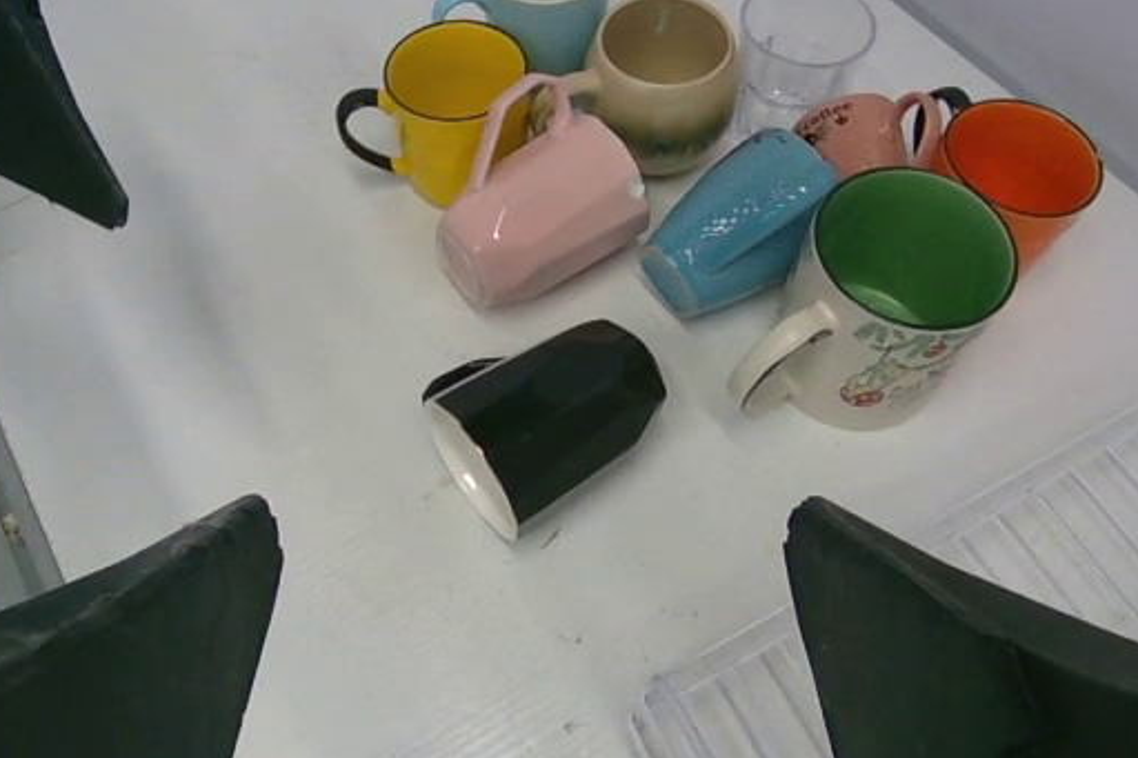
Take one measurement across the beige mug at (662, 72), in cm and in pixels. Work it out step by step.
True size ~ 10.5 cm
Opposite edges: (607, 14), (722, 135)
Size in the image = sqrt((722 - 607)**2 + (135 - 14)**2) = 167 px
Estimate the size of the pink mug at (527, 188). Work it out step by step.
True size ~ 11.9 cm
Opposite edges: (437, 241), (616, 137)
Size in the image = sqrt((616 - 437)**2 + (241 - 137)**2) = 207 px
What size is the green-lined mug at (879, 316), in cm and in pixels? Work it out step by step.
True size ~ 14.3 cm
Opposite edges: (825, 421), (951, 181)
Size in the image = sqrt((951 - 825)**2 + (421 - 181)**2) = 271 px
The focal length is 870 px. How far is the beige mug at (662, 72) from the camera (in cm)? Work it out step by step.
Depth = focal length * true size / size in the image = 870 * 10.5 / 167 = 54.7 cm
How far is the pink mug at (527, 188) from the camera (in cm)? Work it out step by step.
Depth = focal length * true size / size in the image = 870 * 11.9 / 207 = 50.0 cm
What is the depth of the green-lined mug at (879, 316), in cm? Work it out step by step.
Depth = focal length * true size / size in the image = 870 * 14.3 / 271 = 45.9 cm
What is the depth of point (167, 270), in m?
0.561
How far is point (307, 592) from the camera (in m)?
0.461
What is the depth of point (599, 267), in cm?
55.7
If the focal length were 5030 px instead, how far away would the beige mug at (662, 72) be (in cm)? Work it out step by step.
Depth = focal length * true size / size in the image = 5030 * 10.5 / 167 = 316.3 cm
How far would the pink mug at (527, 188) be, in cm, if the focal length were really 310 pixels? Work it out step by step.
Depth = focal length * true size / size in the image = 310 * 11.9 / 207 = 17.8 cm
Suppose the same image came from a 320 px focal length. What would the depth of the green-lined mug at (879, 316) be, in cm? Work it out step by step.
Depth = focal length * true size / size in the image = 320 * 14.3 / 271 = 16.9 cm
